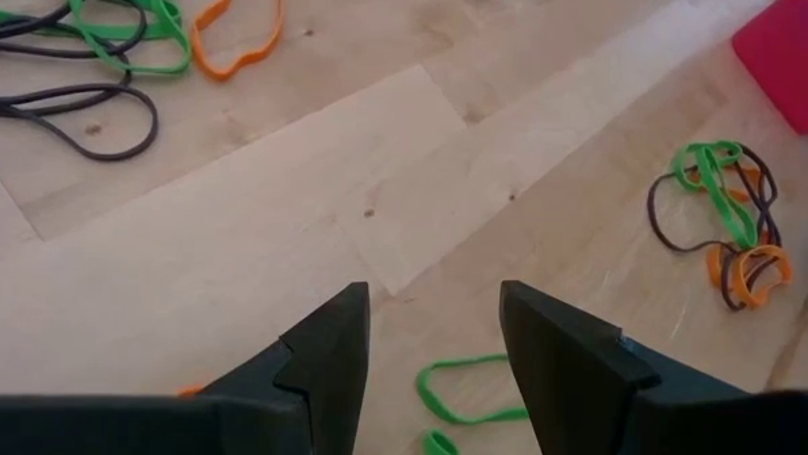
left or right from the fingertips to the shallow red plastic basket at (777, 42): right
Vertical direction from the tool axis to the shallow red plastic basket in wrist view: up
the shallow red plastic basket distance along gripper axis (centimetres): 30
